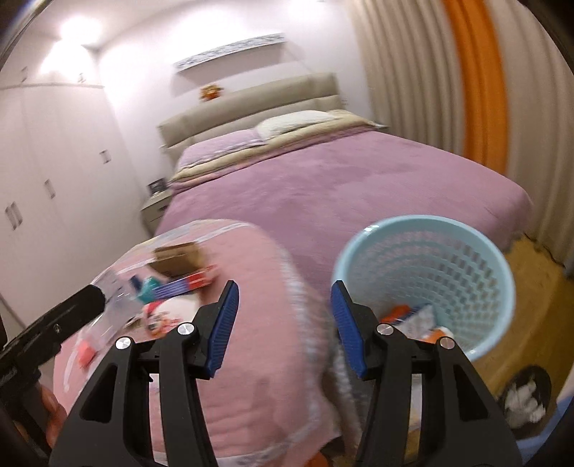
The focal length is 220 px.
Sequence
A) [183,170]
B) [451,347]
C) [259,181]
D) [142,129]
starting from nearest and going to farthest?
1. [451,347]
2. [259,181]
3. [183,170]
4. [142,129]

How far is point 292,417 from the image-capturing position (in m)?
0.155

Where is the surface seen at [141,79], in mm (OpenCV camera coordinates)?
(-1523, -1603, 1504)

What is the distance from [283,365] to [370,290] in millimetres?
240

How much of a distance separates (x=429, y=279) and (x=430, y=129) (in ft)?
5.781

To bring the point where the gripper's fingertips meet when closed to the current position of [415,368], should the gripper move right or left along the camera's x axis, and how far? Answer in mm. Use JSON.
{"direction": "right", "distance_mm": 49}

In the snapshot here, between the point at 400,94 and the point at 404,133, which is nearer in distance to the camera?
the point at 400,94

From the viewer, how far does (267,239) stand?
0.376 metres

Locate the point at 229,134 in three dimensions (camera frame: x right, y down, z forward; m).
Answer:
(-0.476, -0.814, 1.653)

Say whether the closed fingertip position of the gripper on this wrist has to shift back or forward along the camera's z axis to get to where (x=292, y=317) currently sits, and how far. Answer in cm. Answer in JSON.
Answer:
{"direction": "forward", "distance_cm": 11.0}

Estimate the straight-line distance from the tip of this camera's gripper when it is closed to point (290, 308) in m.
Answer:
0.130

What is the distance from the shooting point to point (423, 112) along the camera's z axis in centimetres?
146.8

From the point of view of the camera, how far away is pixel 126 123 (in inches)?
66.43

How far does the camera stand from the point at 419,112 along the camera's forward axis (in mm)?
1516

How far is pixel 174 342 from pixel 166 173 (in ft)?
8.228

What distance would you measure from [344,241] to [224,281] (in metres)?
0.389

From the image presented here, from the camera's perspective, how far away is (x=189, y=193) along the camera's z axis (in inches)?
55.25

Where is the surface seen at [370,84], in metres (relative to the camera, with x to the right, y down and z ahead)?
(0.952, -1.705, 1.980)

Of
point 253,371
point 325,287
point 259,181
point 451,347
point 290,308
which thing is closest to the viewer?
point 451,347

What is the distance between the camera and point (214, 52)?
154.0 cm

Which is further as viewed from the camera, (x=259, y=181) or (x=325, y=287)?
(x=259, y=181)

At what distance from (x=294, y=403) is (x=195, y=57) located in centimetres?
248.9

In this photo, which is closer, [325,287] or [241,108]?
[325,287]

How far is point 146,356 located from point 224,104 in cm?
221.0

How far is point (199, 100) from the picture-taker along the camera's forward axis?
5.996 ft

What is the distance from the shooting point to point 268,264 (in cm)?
31.6

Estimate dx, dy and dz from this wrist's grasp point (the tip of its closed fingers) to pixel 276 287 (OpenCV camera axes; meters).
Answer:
(-0.015, 0.033, 0.150)
